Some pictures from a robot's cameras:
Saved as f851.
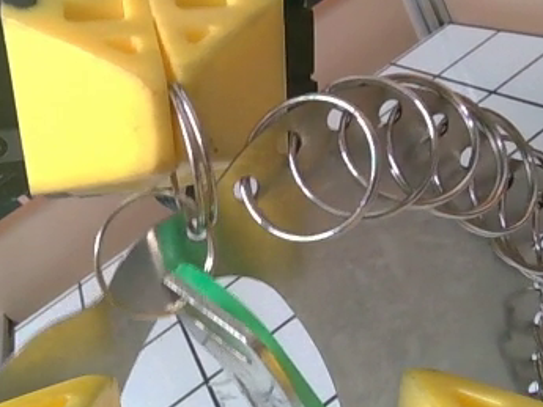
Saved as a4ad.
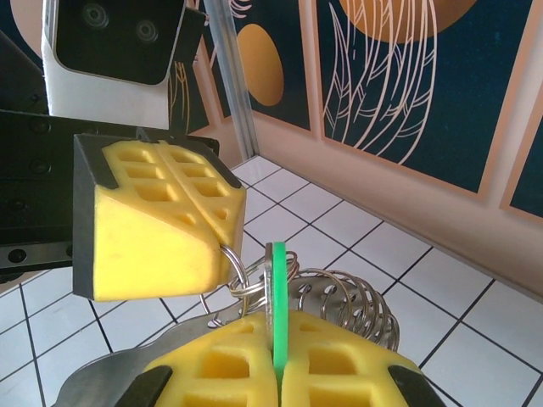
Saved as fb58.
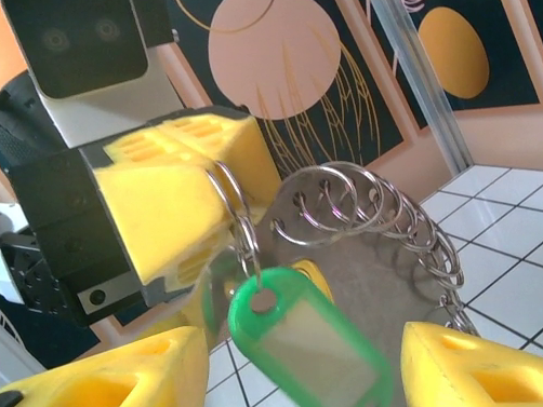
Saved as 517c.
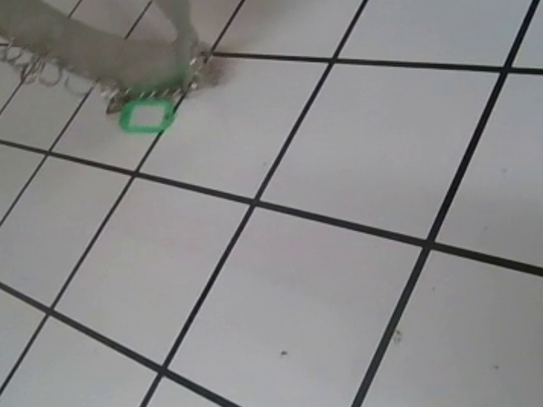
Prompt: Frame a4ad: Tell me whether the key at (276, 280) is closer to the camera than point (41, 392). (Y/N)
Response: Y.

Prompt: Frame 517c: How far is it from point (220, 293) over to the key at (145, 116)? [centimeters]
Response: ~16.2 cm.

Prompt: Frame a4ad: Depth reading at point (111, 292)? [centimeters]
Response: ~9.4 cm.

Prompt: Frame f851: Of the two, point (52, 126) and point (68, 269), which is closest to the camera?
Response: Point (52, 126).

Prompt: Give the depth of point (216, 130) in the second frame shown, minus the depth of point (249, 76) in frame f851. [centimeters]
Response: 76.1 cm.

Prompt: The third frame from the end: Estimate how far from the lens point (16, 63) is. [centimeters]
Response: ~17.4 cm.

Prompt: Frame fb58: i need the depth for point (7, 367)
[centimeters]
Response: ~43.1 cm.

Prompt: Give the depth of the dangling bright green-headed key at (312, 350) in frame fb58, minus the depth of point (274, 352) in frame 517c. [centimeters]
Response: -17.0 cm.

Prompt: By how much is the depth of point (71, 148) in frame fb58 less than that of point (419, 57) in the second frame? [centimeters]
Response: 29.4 cm.

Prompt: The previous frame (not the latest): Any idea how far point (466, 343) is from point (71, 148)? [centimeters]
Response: ~14.5 cm.

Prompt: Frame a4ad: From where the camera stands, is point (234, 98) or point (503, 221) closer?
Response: Point (503, 221).

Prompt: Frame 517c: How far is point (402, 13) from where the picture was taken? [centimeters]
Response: ~35.4 cm.

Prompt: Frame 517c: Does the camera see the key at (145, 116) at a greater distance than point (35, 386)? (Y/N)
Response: Y.

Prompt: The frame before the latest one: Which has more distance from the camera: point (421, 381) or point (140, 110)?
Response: Point (140, 110).

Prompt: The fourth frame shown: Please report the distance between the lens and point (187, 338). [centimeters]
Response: ~29.5 cm.

